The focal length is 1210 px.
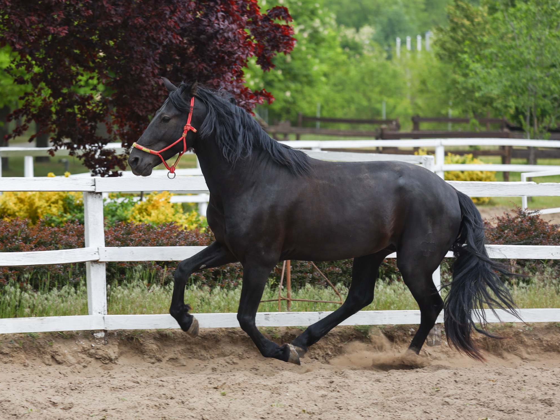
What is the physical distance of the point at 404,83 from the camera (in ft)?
258

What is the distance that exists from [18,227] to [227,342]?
3.16m

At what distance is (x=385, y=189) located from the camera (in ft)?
27.9

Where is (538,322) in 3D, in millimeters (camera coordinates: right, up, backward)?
(2155, -939, -10061)

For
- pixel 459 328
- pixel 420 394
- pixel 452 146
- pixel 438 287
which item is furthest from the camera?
pixel 452 146

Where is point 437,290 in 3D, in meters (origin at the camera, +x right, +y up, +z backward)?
(1.21, -0.62, -9.26)

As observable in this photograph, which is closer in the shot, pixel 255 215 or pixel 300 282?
pixel 255 215

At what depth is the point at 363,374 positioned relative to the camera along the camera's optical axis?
8.11 metres

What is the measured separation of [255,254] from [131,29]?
431cm

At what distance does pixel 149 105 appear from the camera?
1218 centimetres

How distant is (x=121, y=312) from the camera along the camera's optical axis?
9.78m

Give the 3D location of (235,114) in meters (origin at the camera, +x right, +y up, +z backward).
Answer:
(-0.30, 0.64, -8.13)

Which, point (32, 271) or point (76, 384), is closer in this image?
point (76, 384)

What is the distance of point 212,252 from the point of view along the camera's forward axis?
845 cm

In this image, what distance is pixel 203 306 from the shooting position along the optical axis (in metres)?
10.1

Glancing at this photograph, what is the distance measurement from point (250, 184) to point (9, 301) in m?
2.74

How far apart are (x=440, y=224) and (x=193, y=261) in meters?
1.79

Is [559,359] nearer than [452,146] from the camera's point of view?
Yes

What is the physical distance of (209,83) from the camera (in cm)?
1202

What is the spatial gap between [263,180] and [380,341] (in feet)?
7.56

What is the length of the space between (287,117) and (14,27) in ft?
217

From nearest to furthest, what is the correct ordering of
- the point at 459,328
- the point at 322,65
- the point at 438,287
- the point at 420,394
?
the point at 420,394 < the point at 459,328 < the point at 438,287 < the point at 322,65

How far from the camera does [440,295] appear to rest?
404 inches
